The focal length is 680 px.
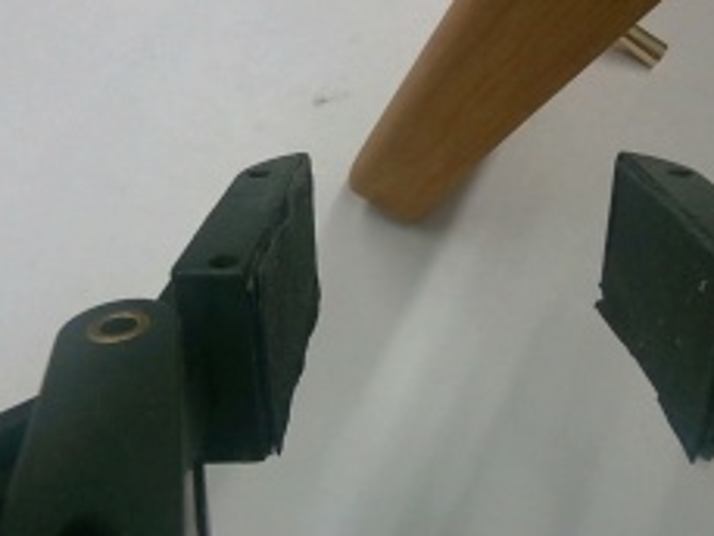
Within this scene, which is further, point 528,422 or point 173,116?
point 173,116

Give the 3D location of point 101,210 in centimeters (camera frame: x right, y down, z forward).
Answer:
(-7.2, -1.7, 19.9)

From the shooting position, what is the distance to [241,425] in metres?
0.09

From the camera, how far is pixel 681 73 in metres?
0.19

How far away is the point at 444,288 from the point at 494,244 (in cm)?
1.8

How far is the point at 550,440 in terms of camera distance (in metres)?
0.15

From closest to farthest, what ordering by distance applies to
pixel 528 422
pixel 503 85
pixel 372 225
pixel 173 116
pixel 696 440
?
1. pixel 696 440
2. pixel 503 85
3. pixel 528 422
4. pixel 372 225
5. pixel 173 116

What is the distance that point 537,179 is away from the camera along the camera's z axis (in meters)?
0.18

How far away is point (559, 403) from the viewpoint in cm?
15.7

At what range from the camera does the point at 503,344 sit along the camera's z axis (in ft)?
0.54

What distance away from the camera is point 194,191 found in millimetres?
198

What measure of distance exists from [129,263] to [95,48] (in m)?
0.09

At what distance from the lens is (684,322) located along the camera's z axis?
7.7 centimetres

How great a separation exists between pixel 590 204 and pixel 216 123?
11.3cm

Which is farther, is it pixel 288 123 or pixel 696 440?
pixel 288 123

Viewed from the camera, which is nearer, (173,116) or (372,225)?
(372,225)

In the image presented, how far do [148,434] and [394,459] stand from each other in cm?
10.2

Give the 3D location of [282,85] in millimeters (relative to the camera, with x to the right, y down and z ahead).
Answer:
(-23, -57, 211)

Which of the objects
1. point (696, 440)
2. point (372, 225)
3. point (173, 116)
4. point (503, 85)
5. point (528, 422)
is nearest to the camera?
point (696, 440)

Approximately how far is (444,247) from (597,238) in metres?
0.04

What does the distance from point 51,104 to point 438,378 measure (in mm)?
151

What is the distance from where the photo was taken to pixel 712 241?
74 mm

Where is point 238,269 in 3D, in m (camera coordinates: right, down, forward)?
(-0.013, 0.000, 0.079)
